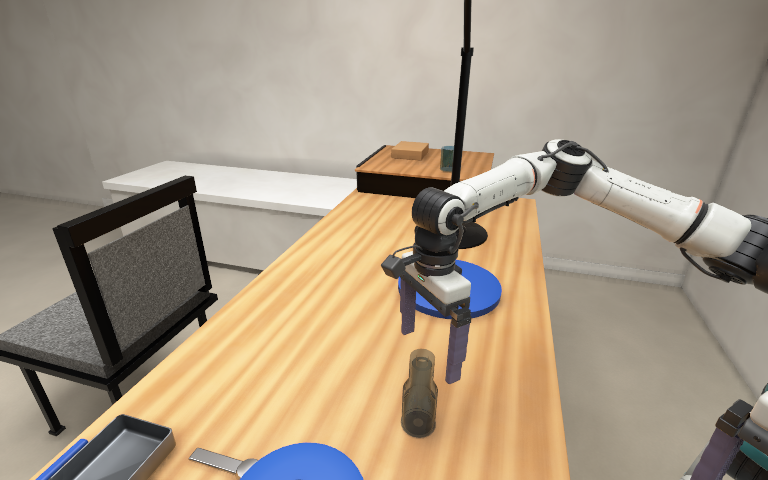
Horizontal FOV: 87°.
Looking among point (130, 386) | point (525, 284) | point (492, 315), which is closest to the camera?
point (492, 315)

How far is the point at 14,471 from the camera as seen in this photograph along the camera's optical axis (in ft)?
4.796

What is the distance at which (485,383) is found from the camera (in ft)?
2.850

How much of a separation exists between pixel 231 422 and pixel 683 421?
1825 millimetres

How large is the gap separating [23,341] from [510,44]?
2.617 metres

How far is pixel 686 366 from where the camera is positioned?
6.470 ft

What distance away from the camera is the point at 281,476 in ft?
1.842

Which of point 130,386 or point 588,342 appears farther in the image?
point 588,342

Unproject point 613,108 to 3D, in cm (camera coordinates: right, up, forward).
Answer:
(131.0, 75.1, 231.8)

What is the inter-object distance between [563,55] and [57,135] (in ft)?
13.529

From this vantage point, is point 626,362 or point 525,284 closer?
point 525,284

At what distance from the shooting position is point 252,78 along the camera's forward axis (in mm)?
2861

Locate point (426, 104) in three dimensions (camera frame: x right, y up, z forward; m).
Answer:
(0.272, 0.868, 2.600)

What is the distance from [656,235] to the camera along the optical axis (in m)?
2.537

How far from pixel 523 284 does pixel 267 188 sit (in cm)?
188.5

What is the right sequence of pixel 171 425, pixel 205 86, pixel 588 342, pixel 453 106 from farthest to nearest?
pixel 205 86 → pixel 453 106 → pixel 588 342 → pixel 171 425

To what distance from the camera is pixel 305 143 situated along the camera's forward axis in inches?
116.30

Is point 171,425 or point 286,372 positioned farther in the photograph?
point 286,372

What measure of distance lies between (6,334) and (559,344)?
2.337 meters

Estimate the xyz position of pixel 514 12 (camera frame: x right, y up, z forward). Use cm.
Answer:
(72.7, 126.7, 226.1)

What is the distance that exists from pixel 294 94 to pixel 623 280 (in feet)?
8.388

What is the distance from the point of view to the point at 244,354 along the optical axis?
3.094 ft

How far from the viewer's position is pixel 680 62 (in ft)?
7.039
